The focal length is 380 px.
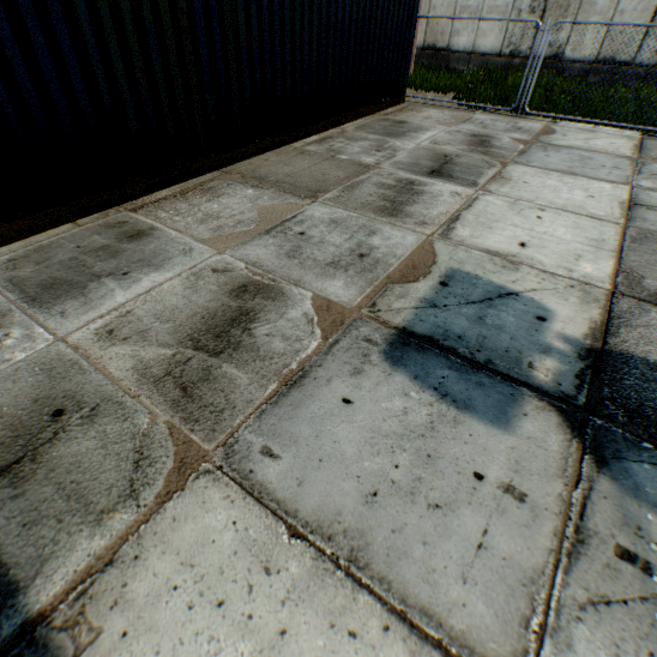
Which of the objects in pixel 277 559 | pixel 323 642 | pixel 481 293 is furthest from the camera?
pixel 481 293

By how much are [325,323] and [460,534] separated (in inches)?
79.9

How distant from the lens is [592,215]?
19.3ft

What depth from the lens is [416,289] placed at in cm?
423

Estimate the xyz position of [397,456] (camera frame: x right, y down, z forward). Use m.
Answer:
(0.47, 0.87, 2.72)

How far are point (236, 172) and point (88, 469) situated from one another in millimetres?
5695

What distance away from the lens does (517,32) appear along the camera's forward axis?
53.0 ft

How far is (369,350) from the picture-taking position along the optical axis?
11.4 feet

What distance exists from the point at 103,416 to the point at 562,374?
3710mm

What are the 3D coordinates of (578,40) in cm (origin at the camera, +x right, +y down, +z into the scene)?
(1000, -1161, 1532)

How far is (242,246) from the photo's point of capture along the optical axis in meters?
4.77

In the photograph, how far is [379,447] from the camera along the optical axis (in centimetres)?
276

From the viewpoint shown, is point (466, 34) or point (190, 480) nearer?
point (190, 480)

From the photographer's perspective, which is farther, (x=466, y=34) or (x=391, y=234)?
(x=466, y=34)

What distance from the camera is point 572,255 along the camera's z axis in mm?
4931

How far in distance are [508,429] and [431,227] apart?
3274mm

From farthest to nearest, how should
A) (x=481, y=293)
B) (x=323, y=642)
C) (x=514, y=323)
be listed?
(x=481, y=293)
(x=514, y=323)
(x=323, y=642)

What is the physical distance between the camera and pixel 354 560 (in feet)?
7.30

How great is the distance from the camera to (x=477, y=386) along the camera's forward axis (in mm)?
3231

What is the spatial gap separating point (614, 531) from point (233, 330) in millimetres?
3086

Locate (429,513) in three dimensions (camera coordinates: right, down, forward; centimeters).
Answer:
(61, 113, 244)

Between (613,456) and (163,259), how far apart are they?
4608mm

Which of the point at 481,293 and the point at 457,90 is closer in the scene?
the point at 481,293
